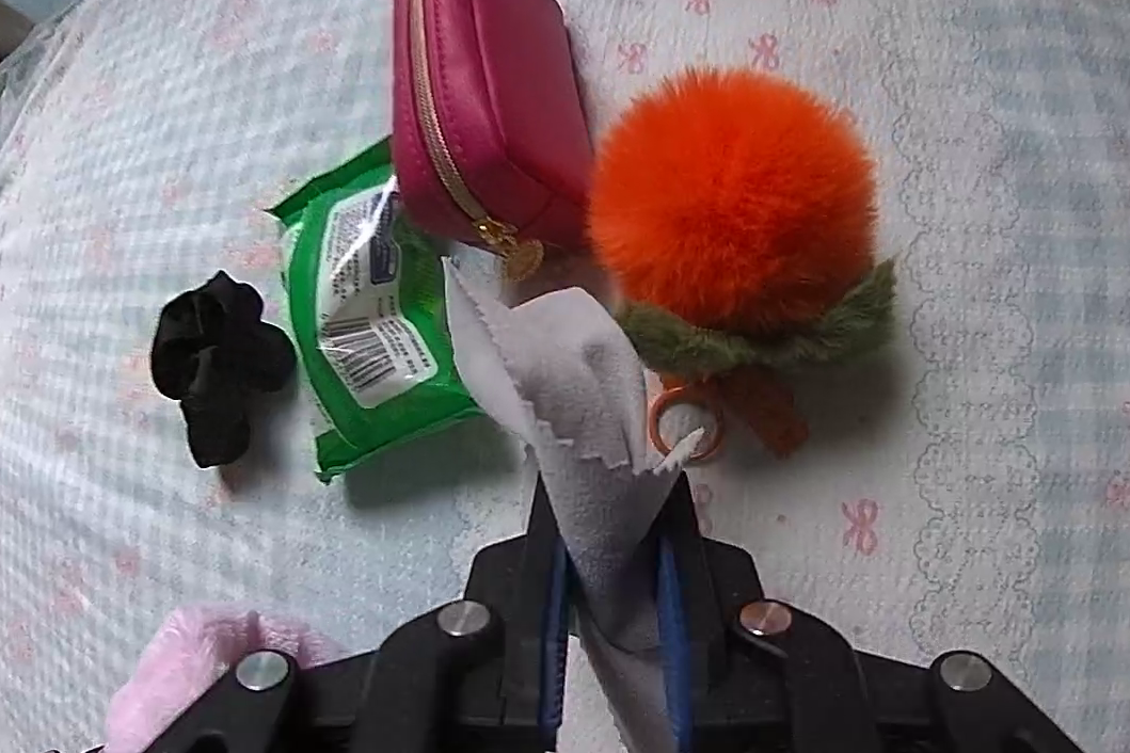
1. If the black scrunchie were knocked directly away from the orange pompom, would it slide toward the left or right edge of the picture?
left
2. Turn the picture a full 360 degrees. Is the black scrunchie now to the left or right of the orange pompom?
left
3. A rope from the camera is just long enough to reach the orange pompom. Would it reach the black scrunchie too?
no
